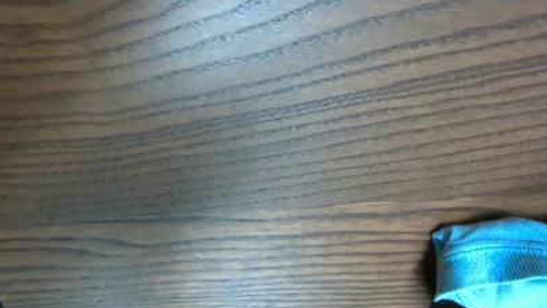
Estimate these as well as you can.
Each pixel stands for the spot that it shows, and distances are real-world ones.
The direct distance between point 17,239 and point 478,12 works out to 234 millimetres.
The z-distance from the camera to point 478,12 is 215 millimetres.
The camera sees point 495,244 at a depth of 239 millimetres.
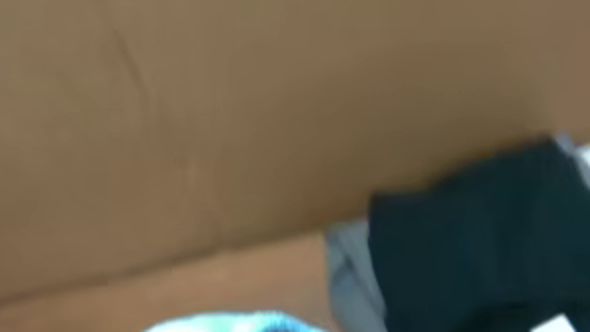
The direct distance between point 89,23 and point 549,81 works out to 454 millimetres.
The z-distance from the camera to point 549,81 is 677 millimetres.
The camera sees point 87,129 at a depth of 617 millimetres.
